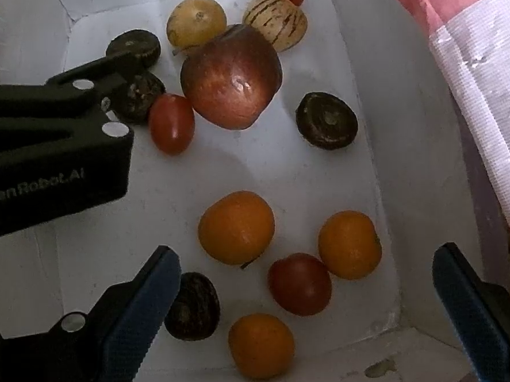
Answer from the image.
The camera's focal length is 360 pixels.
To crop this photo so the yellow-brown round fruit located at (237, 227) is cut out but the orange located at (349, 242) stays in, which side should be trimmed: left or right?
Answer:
left
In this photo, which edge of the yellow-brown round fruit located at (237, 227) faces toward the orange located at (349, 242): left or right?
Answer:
right
